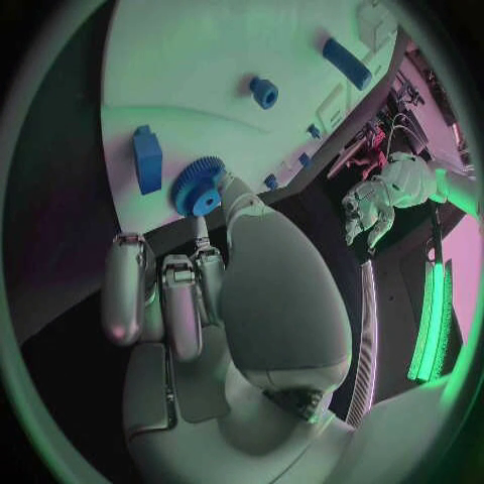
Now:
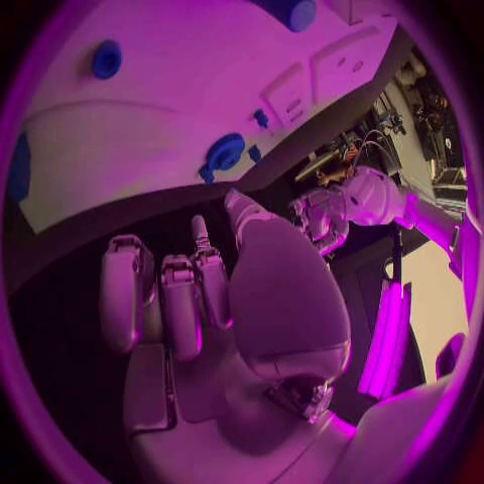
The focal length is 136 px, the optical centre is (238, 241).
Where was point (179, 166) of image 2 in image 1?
[253, 178]
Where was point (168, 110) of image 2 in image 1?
[262, 132]
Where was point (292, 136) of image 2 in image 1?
[331, 138]
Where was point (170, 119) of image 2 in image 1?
[261, 139]
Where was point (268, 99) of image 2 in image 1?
[320, 115]
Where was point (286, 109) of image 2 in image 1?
[330, 119]
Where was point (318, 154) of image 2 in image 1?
[346, 147]
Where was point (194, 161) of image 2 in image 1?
[263, 172]
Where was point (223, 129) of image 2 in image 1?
[288, 144]
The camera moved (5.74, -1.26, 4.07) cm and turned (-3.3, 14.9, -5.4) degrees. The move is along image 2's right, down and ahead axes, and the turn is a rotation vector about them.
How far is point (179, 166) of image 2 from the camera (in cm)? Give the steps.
Same point in image 1: (253, 178)
Lens distortion: too large to triangulate
Estimated depth ≈ 16.4 cm
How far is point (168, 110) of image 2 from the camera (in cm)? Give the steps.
Same point in image 1: (262, 132)
Lens distortion: too large to triangulate
Estimated depth ≈ 8.1 cm
